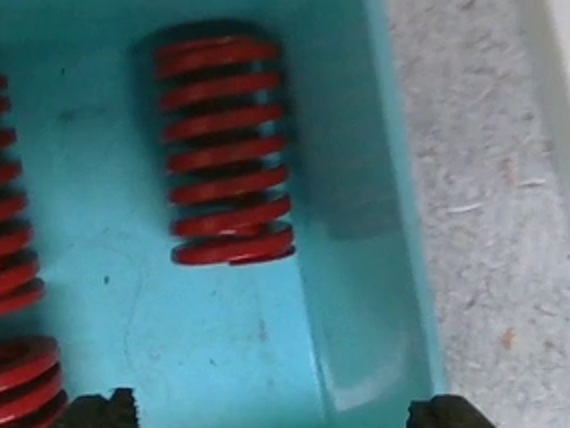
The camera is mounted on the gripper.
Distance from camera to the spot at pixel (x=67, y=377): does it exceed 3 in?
yes
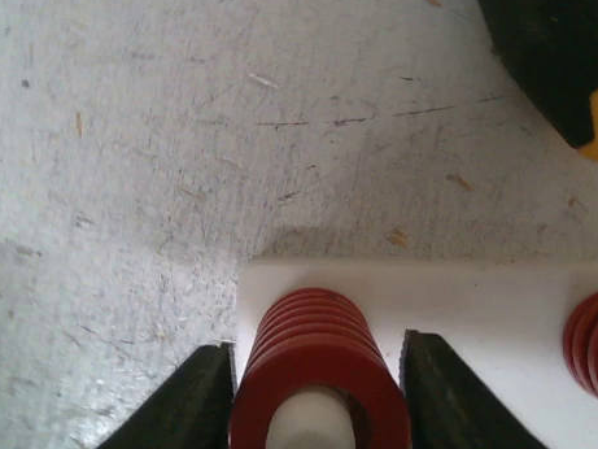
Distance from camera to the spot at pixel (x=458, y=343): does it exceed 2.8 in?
yes
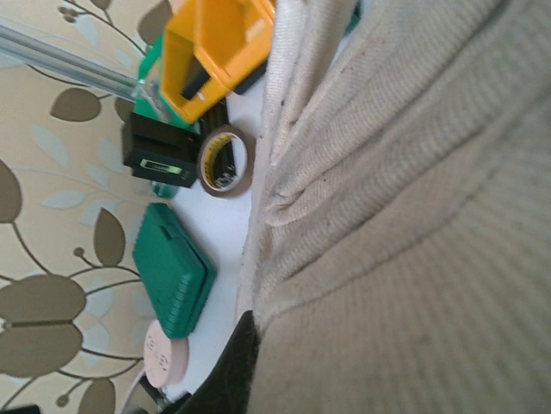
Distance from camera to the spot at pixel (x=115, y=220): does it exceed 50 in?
no
